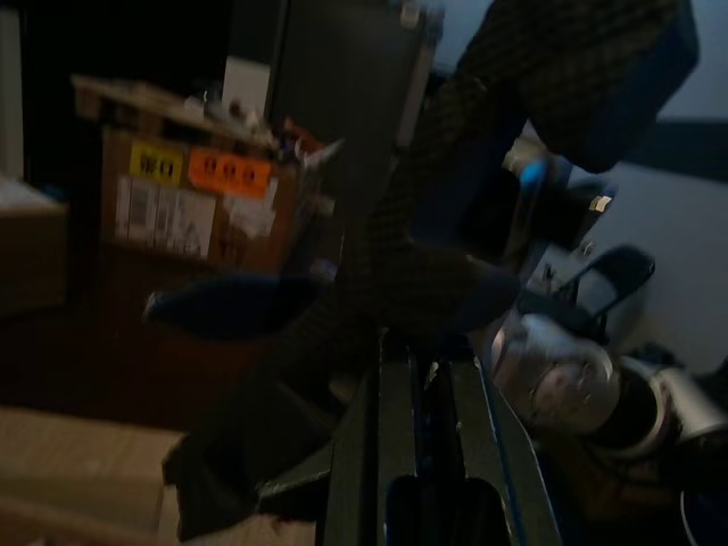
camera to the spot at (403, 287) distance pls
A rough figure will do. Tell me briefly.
Looks like 92 millimetres.
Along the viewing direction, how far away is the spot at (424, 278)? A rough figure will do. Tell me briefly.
Roughly 89 millimetres from the viewpoint.
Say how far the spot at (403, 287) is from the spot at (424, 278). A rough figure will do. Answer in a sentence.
The distance is about 5 millimetres.
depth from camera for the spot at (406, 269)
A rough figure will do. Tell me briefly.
Close to 92 millimetres.
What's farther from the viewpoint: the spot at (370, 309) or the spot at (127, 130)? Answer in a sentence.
My answer is the spot at (127, 130).
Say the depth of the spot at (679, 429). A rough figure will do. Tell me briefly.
Roughly 300 millimetres from the viewpoint.
